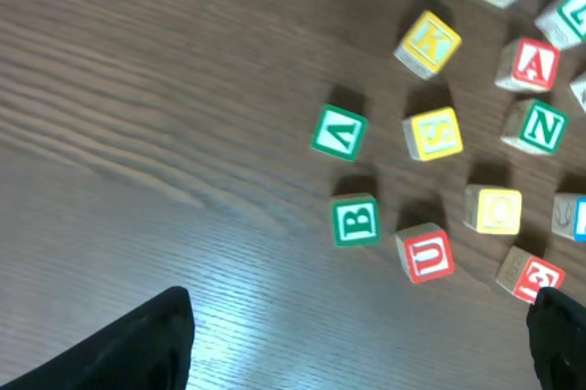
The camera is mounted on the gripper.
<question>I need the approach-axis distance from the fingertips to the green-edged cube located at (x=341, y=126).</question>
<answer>about 7.4 inches</answer>
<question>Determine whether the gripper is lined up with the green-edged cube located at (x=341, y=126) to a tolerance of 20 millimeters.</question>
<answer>no</answer>
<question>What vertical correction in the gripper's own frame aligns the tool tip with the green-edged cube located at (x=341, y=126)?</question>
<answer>down by 1.2 inches</answer>
